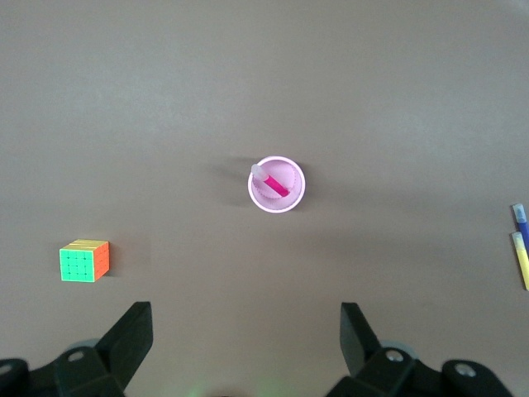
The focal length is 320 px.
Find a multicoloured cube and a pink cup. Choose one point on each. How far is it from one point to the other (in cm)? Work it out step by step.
Multicoloured cube: pixel (84, 261), depth ~ 56.1 cm
Pink cup: pixel (297, 186), depth ~ 55.0 cm
Offset in the image plane ~ 39.7 cm
Depth offset = 56.1 - 55.0 = 1.1 cm
Straight-line distance = sqrt(offset in the image plane**2 + depth offset**2) = sqrt(39.7**2 + 1.1**2) = 39.7 cm
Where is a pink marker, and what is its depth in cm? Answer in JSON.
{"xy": [277, 184], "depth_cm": 54.9}
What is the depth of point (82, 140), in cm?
58.1
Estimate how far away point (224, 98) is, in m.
0.572
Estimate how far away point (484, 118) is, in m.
0.588
